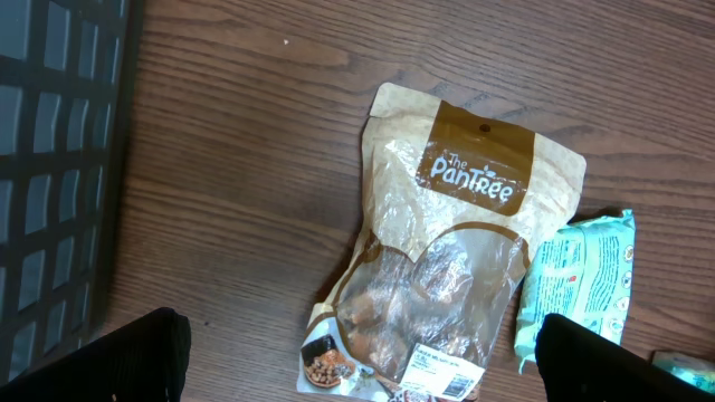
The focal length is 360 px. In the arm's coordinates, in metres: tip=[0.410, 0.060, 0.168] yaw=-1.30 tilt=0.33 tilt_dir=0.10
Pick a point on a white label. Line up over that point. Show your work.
White label: at (442, 375)
Going straight down, the gripper lands at: (343, 216)
Error right in the image ≈ 0.069 m
Error up in the image ≈ -0.105 m
Image right, in the arm's axes = (cos(yaw), sin(yaw)) = (cos(-1.30), sin(-1.30)) = (0.267, -0.964)
Image up, in the arm's axes = (-sin(yaw), cos(yaw)) = (0.964, 0.267)
Move = error right · image right + error up · image up = 0.069 · (0.267, -0.964) + (-0.105) · (0.964, 0.267) = (-0.083, -0.095) m
Goal = tip + move = (0.410, 0.060) + (-0.083, -0.095) = (0.327, -0.035) m
Distance to move = √((-0.083)² + (-0.095)²) = 0.126 m
Lined up to begin with (within 0.02 m)? 0.126 ≥ 0.02, so no
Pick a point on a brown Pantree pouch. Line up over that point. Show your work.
Brown Pantree pouch: at (473, 183)
Going straight down, the gripper lands at: (343, 216)
Error right in the image ≈ 0.083 m
Error up in the image ≈ 0.028 m
Image right, in the arm's axes = (cos(yaw), sin(yaw)) = (cos(-1.30), sin(-1.30)) = (0.267, -0.964)
Image up, in the arm's axes = (-sin(yaw), cos(yaw)) = (0.964, 0.267)
Move = error right · image right + error up · image up = 0.083 · (0.267, -0.964) + 0.028 · (0.964, 0.267) = (0.049, -0.073) m
Goal = tip + move = (0.410, 0.060) + (0.049, -0.073) = (0.459, -0.013) m
Distance to move = √(0.049² + (-0.073)²) = 0.088 m
Lined up to begin with (within 0.02 m)? 0.088 ≥ 0.02, so no
